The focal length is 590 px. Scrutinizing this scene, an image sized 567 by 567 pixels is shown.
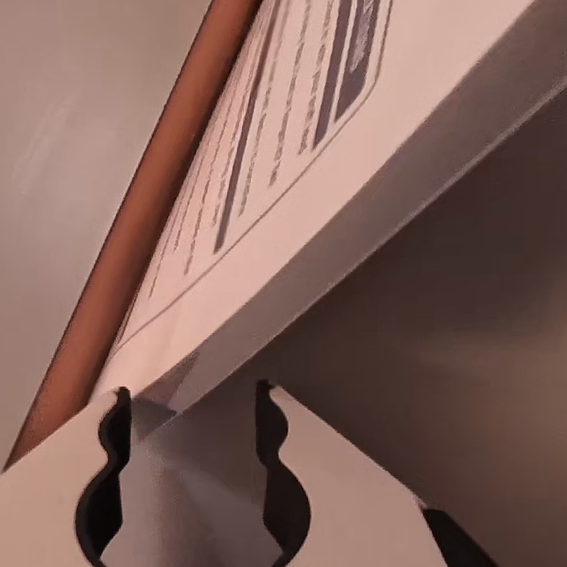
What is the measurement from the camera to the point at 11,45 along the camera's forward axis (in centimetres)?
23.7

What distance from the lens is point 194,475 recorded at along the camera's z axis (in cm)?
15.6

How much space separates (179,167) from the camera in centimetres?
20.9

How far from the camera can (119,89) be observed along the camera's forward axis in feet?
0.73

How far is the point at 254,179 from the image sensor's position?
0.15 meters

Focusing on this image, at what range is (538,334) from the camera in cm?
16.9

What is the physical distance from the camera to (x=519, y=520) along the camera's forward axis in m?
0.15
